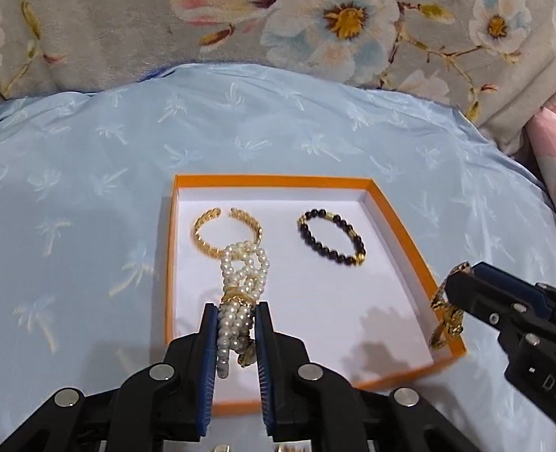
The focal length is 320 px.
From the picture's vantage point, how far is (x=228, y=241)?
10.62 inches

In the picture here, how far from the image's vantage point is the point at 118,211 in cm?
27.1

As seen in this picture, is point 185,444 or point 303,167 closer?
point 185,444

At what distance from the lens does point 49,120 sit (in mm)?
333

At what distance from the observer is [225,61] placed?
44.2 centimetres

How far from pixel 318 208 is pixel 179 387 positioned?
269 mm

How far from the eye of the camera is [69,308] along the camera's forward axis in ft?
0.623

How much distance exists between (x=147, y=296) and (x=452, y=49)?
1.989 feet

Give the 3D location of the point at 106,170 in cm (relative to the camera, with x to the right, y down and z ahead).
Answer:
(-18.6, -6.2, 30.3)

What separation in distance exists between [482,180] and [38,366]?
2.073 feet

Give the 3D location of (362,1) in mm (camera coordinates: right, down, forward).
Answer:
(139, -331, 372)

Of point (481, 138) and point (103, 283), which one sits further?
point (481, 138)

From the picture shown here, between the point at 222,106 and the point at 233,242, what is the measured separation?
0.719 feet

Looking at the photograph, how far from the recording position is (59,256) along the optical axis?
22.0 cm

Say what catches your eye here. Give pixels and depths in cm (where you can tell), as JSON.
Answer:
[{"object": "gold cuff bracelet", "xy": [227, 230]}, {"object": "white pearl bracelet", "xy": [243, 271]}, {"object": "pale blue sheet", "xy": [30, 256], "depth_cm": 21.2}, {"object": "orange tray", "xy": [304, 324], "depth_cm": 22.6}, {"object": "floral blanket", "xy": [286, 0], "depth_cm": 36.9}, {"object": "dark beaded bracelet", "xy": [332, 238]}]

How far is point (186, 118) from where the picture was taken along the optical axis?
385mm

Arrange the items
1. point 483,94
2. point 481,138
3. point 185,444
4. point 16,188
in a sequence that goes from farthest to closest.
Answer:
point 481,138 → point 483,94 → point 16,188 → point 185,444

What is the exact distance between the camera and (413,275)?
0.262m
